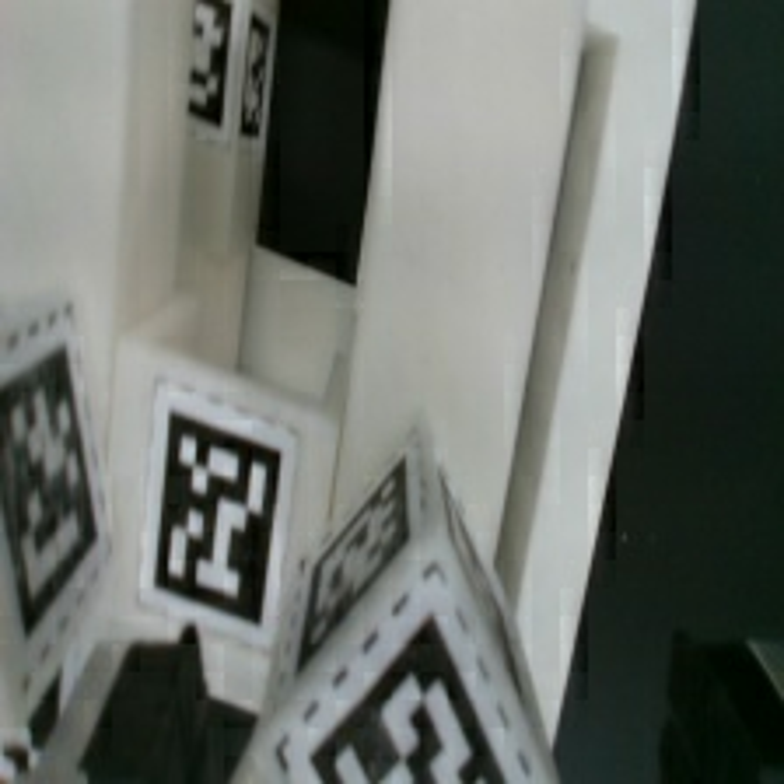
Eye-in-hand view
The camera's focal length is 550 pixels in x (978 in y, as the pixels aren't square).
Compared with the block @ (54, 505), which side is the square tag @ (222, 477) on in the image, left or right?
Answer: right
Based on the photo, is the square tag too wide to grip with fingers that open to 0.47 in?
Answer: yes
